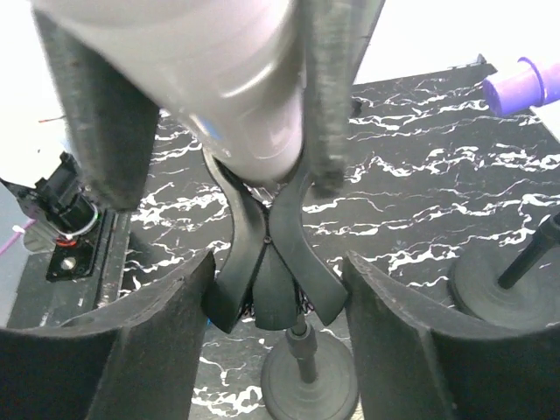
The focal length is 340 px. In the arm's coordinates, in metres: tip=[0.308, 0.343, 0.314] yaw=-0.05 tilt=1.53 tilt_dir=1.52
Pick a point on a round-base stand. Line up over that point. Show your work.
Round-base stand: at (329, 395)
Spot straight below the gripper: (277, 259)
Error right in the image ≈ 0.028 m
Error up in the image ≈ -0.004 m
Image right, in the arm's axes = (cos(yaw), sin(yaw)) = (cos(-0.05), sin(-0.05)) = (0.999, -0.050)
Image up, in the arm's axes = (-sin(yaw), cos(yaw)) = (0.050, 0.999)
Move = error right × image right + error up × image up = 0.028 × (0.999, -0.050) + (-0.004) × (0.050, 0.999) = (0.028, -0.005) m
New position = tip + move = (0.308, 0.343) + (0.028, -0.005) = (0.336, 0.338) m
Distance to move = √(0.028² + (-0.005)²) = 0.028 m
Lined up already (within 0.02 m)? 0.028 ≥ 0.02, so no
